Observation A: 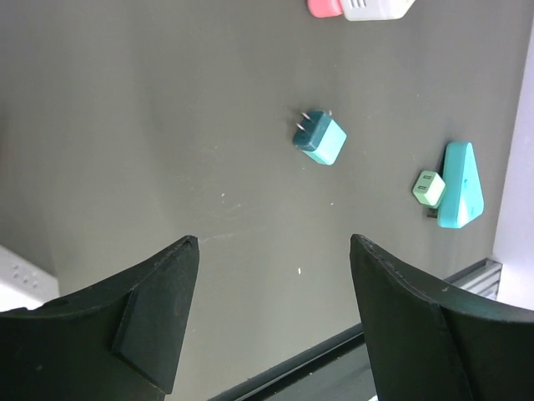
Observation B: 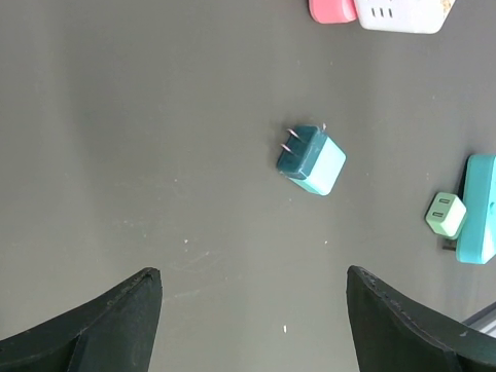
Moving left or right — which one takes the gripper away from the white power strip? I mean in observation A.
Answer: Right
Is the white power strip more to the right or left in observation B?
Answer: Right
